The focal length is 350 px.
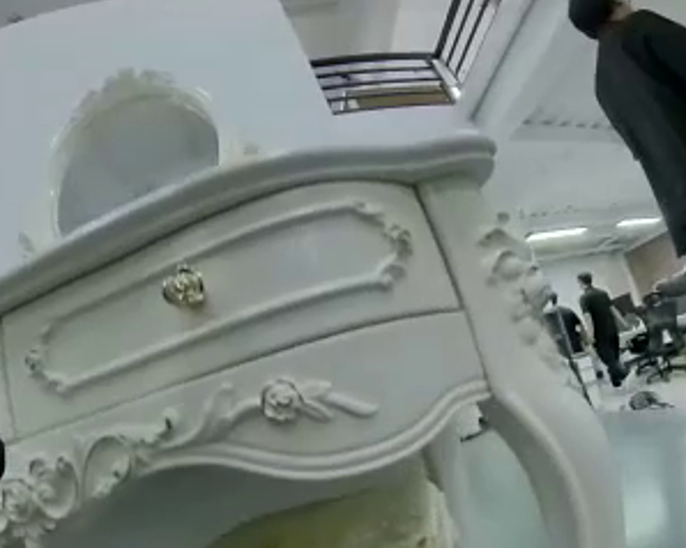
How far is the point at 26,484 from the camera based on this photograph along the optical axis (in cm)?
18.1

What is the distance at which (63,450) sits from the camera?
0.658 ft

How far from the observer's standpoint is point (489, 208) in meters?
0.308

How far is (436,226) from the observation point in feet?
0.968

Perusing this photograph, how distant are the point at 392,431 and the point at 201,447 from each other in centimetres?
13.2

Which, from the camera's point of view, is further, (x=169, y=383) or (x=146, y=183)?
(x=146, y=183)

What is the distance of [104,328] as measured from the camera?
0.800 feet

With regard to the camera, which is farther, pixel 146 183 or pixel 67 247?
pixel 146 183

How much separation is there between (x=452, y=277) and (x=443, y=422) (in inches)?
4.58

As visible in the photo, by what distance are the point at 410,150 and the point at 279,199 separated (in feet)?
0.387

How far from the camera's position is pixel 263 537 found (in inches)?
11.22

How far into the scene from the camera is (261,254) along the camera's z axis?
0.830 ft

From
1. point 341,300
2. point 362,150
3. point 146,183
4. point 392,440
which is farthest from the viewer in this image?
point 146,183

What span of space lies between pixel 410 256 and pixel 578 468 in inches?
8.15

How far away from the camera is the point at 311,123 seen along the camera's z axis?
0.845 meters

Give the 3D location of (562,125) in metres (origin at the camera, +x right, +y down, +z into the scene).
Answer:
(2.029, -1.514, 3.109)

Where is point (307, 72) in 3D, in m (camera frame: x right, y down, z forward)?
(-0.089, -0.543, 0.935)
